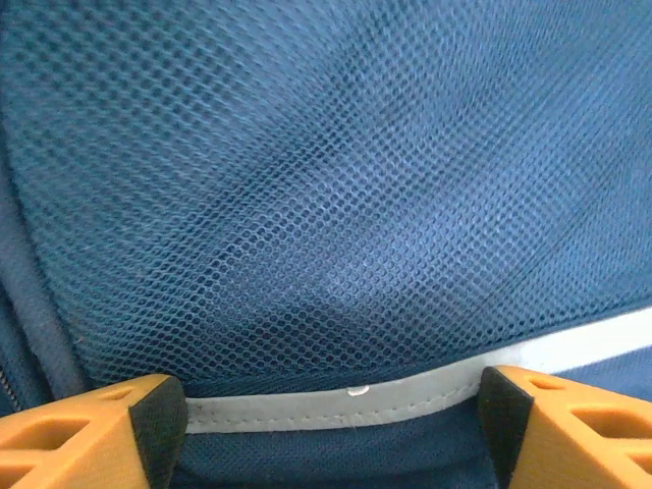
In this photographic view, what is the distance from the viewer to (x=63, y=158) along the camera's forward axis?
73 mm

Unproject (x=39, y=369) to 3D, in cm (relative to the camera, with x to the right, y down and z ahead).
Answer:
(-6.2, 2.7, 8.7)

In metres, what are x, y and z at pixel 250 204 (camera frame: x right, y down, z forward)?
(-0.015, -0.008, 0.082)

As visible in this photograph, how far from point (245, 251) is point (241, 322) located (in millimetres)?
16

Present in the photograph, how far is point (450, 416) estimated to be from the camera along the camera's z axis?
9.9 cm

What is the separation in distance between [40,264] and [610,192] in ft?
0.424

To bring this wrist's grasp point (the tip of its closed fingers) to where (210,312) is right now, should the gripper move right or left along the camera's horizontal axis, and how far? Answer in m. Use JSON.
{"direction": "left", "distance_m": 0.026}

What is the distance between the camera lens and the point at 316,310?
3.48 inches

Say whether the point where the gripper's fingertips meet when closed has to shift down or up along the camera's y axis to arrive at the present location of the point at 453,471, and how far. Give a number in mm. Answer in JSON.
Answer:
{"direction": "down", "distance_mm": 27}

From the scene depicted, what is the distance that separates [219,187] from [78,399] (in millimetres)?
50

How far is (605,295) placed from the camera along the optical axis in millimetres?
99

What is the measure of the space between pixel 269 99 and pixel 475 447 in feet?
0.323

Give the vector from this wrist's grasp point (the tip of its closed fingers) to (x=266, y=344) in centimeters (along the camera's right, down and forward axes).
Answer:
(-1.5, -1.2, -0.2)

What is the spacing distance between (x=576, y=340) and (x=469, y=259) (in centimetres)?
3.6

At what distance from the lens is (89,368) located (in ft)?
0.279

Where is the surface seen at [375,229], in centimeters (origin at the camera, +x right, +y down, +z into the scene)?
(1.1, -0.3, 8.7)

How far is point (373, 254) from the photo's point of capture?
8.7 cm

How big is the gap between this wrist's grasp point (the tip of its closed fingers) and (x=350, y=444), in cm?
1.8

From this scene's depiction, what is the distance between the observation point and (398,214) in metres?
0.086

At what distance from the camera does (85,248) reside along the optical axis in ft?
0.257

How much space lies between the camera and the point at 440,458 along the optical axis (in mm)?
104

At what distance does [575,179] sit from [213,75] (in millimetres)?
84
